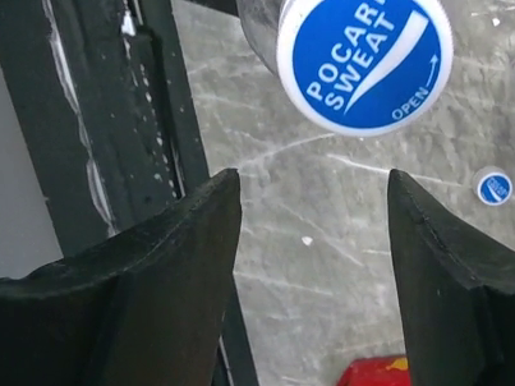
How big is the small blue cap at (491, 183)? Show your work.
Actual size ≈ 3.2 cm
Edge pixels: (484, 168), (502, 204)
Size in the image = √((502 - 484)² + (204 - 168)²) = 40 px
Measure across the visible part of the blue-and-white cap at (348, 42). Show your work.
Actual size ≈ 2.8 cm
Edge pixels: (277, 42), (451, 42)
Size in the image = 451 - 277 = 174 px
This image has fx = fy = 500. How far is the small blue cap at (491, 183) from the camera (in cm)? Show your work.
Depth = focal length · actual size / size in the image = 500 · 3.2 / 40 = 40.0 cm
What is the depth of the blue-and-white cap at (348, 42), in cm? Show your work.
Depth = focal length · actual size / size in the image = 500 · 2.8 / 174 = 8.0 cm
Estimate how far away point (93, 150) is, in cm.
42.9
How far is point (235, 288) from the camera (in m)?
0.460
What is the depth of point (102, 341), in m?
0.063
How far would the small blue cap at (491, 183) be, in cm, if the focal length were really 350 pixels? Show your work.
Depth = focal length · actual size / size in the image = 350 · 3.2 / 40 = 28.0 cm
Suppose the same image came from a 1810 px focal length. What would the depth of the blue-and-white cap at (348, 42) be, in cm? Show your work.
Depth = focal length · actual size / size in the image = 1810 · 2.8 / 174 = 29.1 cm
